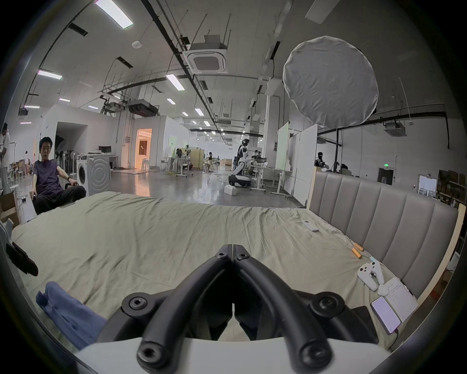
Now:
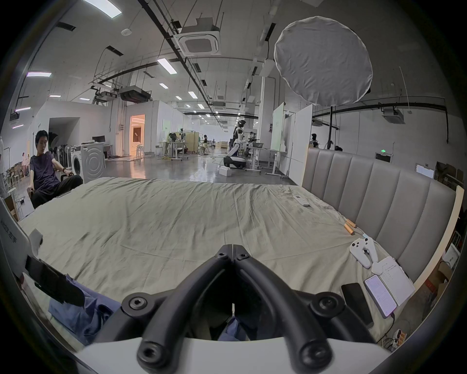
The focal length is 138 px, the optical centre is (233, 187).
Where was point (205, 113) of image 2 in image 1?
[210, 130]
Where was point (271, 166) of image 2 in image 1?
[276, 185]
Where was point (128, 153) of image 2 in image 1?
[133, 165]
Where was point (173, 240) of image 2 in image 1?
[187, 270]
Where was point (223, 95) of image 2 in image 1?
[229, 113]
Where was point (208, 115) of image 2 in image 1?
[213, 132]
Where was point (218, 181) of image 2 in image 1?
[225, 201]
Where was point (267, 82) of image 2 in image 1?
[272, 101]
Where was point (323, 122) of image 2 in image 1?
[326, 139]
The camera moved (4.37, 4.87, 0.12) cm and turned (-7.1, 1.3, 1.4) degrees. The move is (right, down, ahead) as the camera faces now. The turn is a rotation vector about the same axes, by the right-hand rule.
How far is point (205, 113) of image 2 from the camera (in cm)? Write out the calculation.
Match in image 1: (210, 130)
Lens distortion: too large to triangulate
Depth by eye ≈ 673.8 cm
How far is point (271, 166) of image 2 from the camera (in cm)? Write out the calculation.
Match in image 1: (276, 185)
Lens distortion: small
Without the rotation = (276, 185) rotated by (7.1, -1.3, -1.4) degrees = (273, 167)
Disparity in x = 273 - 271 = 2 px, too small to triangulate
Depth by eye ≈ 506.6 cm
